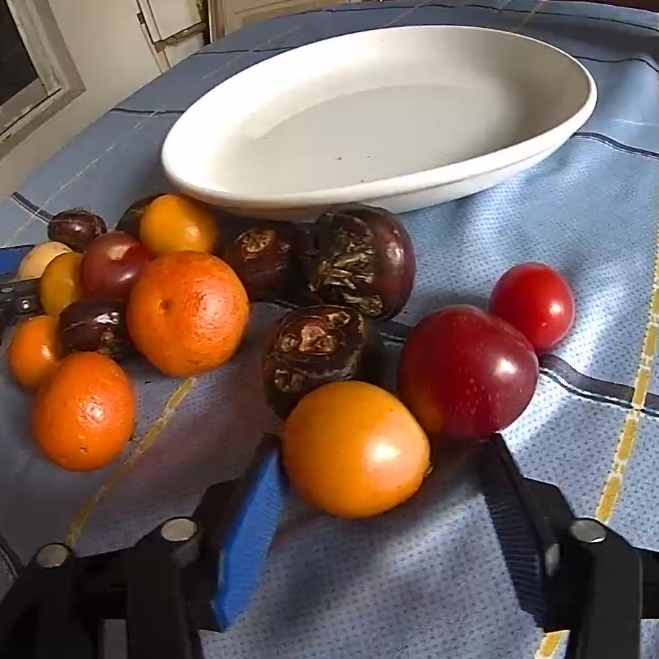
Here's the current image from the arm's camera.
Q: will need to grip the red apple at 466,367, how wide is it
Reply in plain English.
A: About 3.8 cm across.
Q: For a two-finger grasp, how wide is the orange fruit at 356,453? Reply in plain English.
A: I'd put it at 3.7 cm.
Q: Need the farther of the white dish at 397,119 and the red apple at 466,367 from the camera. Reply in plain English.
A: Looks like the white dish.
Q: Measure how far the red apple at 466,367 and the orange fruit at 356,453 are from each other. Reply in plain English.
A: Somewhere around 3.5 cm.
